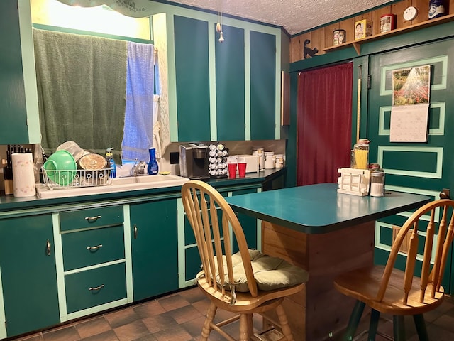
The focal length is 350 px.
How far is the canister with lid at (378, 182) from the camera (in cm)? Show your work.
Edge pixels: (377, 170), (376, 197)
Real span ≈ 14.6 cm
Span in pixels = sqrt((377 - 376)^2 + (197 - 170)^2) = 27 px
Depth = focal length * real span / span in pixels = 350 * 14.6 / 27 = 189.3 cm
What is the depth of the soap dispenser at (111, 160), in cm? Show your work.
Edge pixels: (109, 147), (113, 178)
Real span ≈ 24.6 cm
Span in pixels = sqrt((113 - 109)^2 + (178 - 147)^2) = 31 px
Depth = focal length * real span / span in pixels = 350 * 24.6 / 31 = 277.7 cm
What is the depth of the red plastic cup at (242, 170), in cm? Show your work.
Edge pixels: (242, 162), (242, 178)
Real span ≈ 14.3 cm
Span in pixels = 178 - 162 = 16 px
Depth = focal length * real span / span in pixels = 350 * 14.3 / 16 = 312.8 cm
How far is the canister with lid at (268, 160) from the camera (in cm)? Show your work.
Edge pixels: (269, 151), (269, 169)
Real span ≈ 18.3 cm
Span in pixels = 169 - 151 = 18 px
Depth = focal length * real span / span in pixels = 350 * 18.3 / 18 = 355.8 cm
